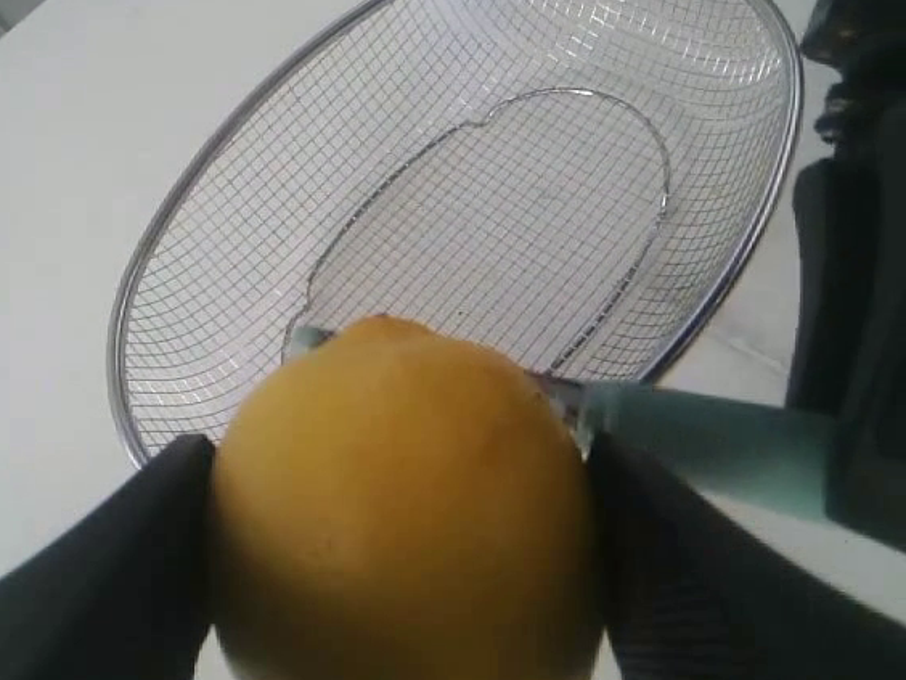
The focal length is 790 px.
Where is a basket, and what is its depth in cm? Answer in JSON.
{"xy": [201, 233], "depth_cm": 34.6}
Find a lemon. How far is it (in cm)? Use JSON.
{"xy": [405, 508], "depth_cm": 8.9}
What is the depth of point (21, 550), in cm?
33.9
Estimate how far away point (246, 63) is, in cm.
45.9
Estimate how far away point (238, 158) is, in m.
0.35
